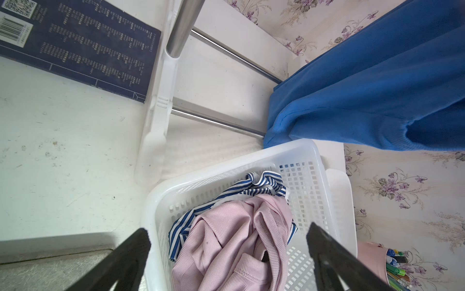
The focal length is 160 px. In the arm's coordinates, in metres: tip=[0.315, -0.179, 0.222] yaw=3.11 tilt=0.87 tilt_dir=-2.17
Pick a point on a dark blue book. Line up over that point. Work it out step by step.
Dark blue book: at (75, 48)
Where the gripper would land: (161, 203)
Error right in the image: about -0.137 m
Error up in the image: about 0.206 m
Image right, in the arm's axes = (cos(yaw), sin(yaw)) = (cos(3.11), sin(3.11)) = (-1.000, 0.032)
Image up, in the arm's axes = (-sin(yaw), cos(yaw)) = (-0.032, -1.000)
Move = error right * image right + error up * image up = -0.137 * (-1.000, 0.032) + 0.206 * (-0.032, -1.000) = (0.130, -0.210) m
Goal = tip + move = (0.315, -0.179) + (0.130, -0.210) = (0.445, -0.389) m
Length of the move = sqrt(0.130^2 + (-0.210)^2) = 0.247 m
Already lined up (within 0.02 m)? 0.247 >= 0.02, so no
